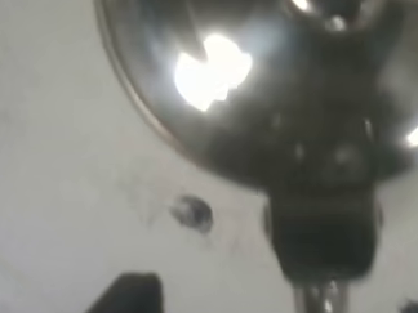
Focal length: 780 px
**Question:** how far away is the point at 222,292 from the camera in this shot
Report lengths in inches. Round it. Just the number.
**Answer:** 9

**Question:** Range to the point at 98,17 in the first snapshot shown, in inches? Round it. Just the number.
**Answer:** 9

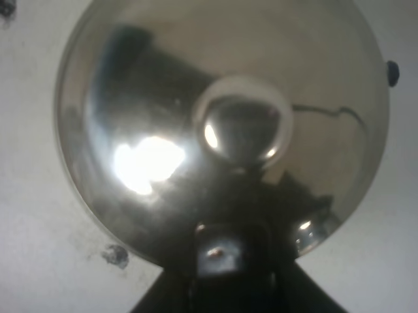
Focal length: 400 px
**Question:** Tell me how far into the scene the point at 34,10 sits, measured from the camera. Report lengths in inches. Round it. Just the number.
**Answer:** 7

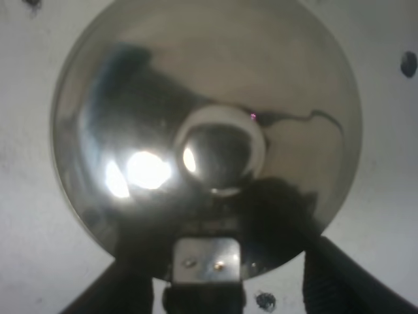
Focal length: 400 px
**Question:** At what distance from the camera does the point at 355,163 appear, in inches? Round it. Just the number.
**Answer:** 7

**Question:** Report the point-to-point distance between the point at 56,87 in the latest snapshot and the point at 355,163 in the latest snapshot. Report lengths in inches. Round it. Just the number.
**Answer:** 5

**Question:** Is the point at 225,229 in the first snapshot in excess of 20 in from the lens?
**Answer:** Nope.

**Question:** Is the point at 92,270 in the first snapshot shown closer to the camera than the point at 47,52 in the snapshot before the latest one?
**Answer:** Nope.

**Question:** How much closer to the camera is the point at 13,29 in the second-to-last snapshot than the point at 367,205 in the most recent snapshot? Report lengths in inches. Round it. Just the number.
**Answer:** 1

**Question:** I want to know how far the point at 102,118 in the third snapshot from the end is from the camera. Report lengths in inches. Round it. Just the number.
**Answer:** 9

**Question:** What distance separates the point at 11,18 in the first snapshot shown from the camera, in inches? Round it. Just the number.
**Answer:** 9

